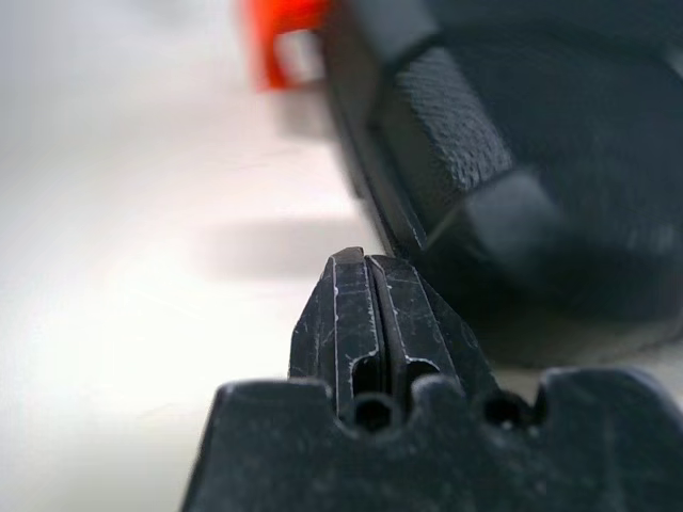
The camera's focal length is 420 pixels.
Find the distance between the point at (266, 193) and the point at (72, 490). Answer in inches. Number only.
3.5
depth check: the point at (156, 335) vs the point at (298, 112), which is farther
point at (298, 112)
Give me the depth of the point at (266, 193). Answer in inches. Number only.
5.0
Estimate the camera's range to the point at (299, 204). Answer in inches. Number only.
5.0
